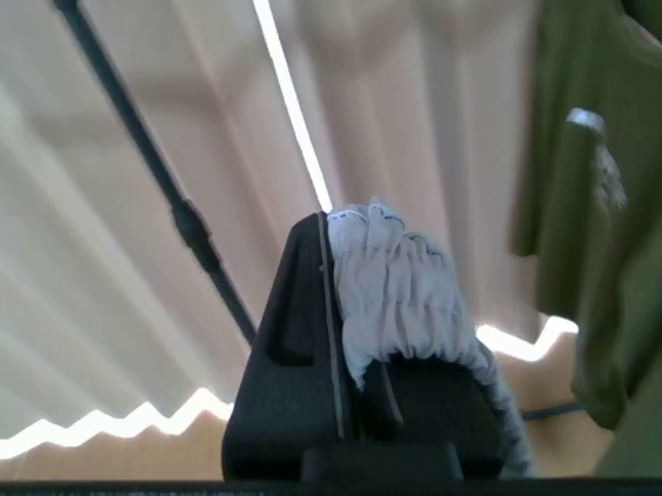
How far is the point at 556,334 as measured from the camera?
3.876 feet

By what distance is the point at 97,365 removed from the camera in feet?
3.602

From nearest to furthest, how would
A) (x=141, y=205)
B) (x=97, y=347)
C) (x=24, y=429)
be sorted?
1. (x=141, y=205)
2. (x=97, y=347)
3. (x=24, y=429)

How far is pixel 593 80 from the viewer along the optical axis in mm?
474

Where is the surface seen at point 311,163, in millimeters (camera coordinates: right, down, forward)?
(-37, -139, 747)

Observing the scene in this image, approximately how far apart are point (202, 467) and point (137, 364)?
326 millimetres

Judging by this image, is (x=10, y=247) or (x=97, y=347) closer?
(x=10, y=247)

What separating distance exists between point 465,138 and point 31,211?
0.800 meters

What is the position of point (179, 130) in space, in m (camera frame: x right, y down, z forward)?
(-0.239, -0.185, 0.695)

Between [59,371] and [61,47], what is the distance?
84.2 centimetres

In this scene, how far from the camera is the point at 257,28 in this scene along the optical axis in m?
0.603

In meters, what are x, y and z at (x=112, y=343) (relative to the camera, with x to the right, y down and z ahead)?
(-0.525, 0.229, 1.045)

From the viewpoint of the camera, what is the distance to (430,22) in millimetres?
638

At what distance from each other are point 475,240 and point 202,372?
2.432 feet

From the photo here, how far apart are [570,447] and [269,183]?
2.809ft

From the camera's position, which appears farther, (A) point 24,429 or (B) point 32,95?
(A) point 24,429

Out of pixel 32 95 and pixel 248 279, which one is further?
pixel 248 279

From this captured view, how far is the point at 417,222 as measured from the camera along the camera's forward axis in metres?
0.897

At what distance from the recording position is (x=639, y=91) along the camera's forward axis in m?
0.429

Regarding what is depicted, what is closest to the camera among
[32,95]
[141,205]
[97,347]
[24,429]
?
[32,95]

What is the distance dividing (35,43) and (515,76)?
0.699m

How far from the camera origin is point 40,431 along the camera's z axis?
132.6cm

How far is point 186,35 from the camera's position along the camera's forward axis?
2.130ft
